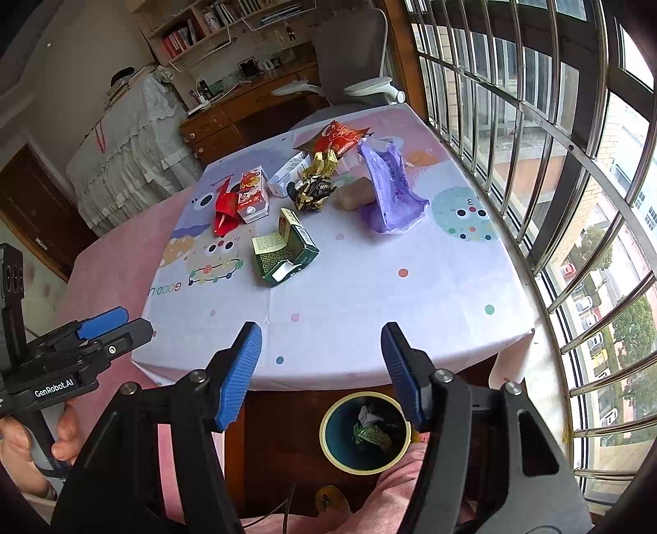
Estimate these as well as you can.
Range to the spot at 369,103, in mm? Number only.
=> 1139
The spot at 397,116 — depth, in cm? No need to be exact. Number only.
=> 61
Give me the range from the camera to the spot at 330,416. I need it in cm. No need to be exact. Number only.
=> 63
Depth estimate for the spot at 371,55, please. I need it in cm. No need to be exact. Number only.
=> 85
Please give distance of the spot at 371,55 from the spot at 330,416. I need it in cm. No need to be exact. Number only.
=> 142
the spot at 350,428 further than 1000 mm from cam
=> No
